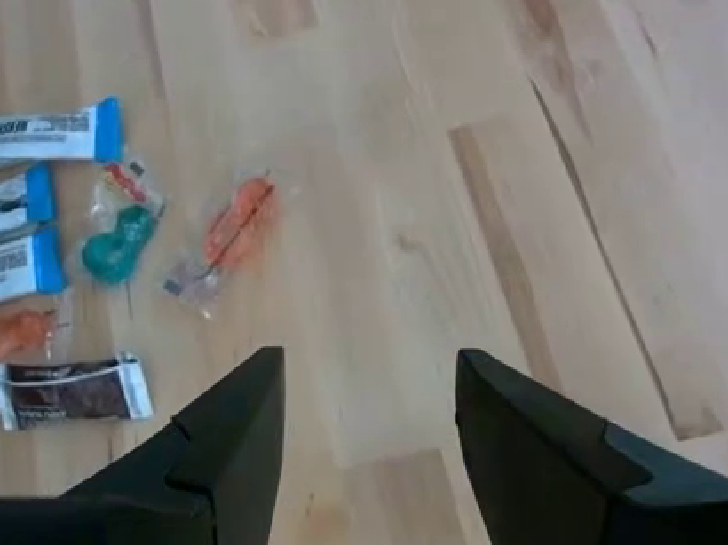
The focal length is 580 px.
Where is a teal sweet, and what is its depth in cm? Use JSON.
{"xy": [112, 249], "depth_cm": 27.6}
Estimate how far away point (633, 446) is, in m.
0.069
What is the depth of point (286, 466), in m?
0.242
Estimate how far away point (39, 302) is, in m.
0.281
